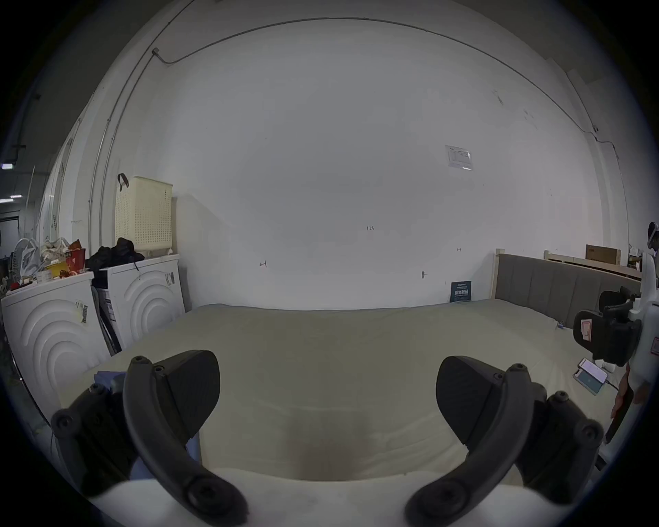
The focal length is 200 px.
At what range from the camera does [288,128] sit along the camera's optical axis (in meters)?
1.016

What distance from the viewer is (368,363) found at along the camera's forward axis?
1.882ft

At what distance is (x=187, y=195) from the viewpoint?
109.0 centimetres

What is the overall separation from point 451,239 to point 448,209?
199 millimetres

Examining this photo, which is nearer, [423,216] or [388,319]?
[388,319]

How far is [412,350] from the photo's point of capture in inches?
24.52

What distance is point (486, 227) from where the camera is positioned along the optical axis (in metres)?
1.073

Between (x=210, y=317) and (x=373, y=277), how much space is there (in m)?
0.971

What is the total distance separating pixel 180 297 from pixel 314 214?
104.0cm

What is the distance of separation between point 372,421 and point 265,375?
0.341m

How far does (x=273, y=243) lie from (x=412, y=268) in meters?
0.851

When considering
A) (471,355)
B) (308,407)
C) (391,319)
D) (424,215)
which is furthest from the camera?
(424,215)

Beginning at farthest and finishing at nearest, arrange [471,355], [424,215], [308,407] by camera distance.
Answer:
[424,215] > [471,355] > [308,407]

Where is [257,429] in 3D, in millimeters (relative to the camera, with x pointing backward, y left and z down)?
(-305, 159, 363)

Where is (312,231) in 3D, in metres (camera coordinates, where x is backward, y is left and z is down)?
(-1.110, 0.100, -0.189)

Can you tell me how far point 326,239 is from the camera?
111.3 centimetres

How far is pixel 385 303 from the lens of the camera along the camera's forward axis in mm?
1152

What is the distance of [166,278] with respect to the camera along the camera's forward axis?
918 mm

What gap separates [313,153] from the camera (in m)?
1.043

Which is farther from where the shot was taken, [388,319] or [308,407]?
[388,319]

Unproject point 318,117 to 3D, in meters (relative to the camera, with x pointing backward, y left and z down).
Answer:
(-1.001, 0.072, -0.931)

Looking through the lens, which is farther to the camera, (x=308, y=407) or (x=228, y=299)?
(x=228, y=299)

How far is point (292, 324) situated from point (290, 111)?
4.239ft
